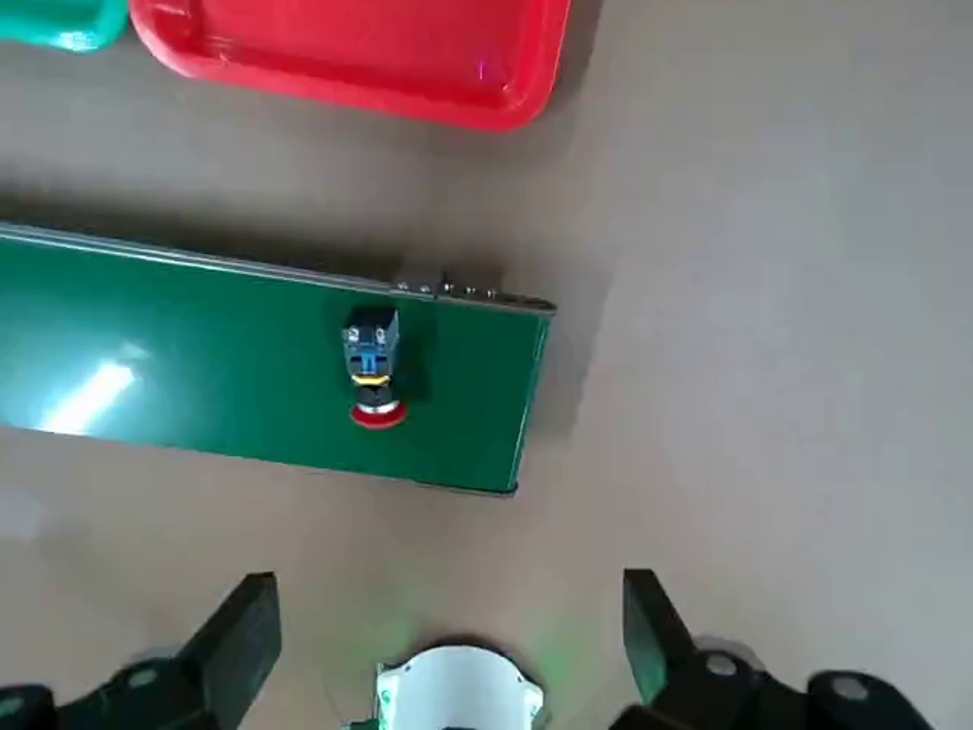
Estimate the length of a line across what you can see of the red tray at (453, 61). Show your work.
Real span ≈ 24.5 cm
Edge pixels: (166, 65), (557, 65)
Apparent span = 557 - 166 = 391 px
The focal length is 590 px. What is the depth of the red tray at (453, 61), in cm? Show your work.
Distance = focal length * real span / apparent span = 590 * 24.5 / 391 = 37.0 cm
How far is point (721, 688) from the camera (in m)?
0.089
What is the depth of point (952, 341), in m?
0.478
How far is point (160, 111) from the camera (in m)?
0.408
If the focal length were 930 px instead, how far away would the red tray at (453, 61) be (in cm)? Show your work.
Distance = focal length * real span / apparent span = 930 * 24.5 / 391 = 58.3 cm
